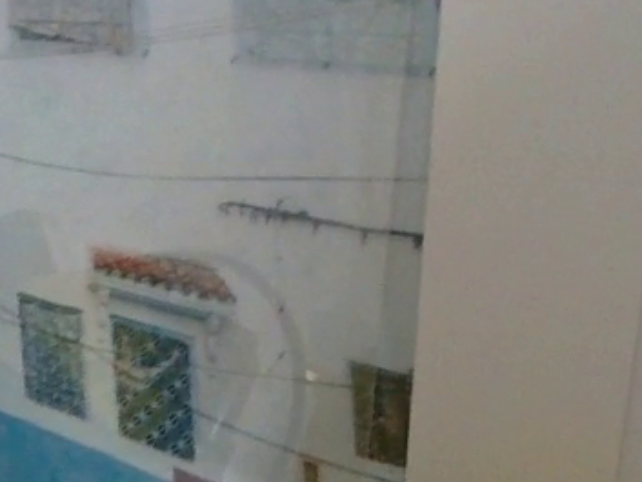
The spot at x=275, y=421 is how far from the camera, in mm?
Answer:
103 millimeters
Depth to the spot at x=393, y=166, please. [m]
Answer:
0.091 meters
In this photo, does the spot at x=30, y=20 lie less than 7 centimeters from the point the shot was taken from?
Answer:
No
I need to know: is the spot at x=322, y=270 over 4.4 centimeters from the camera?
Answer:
Yes
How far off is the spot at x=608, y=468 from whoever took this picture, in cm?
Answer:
7.9 centimeters
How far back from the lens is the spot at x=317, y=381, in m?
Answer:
0.099 meters
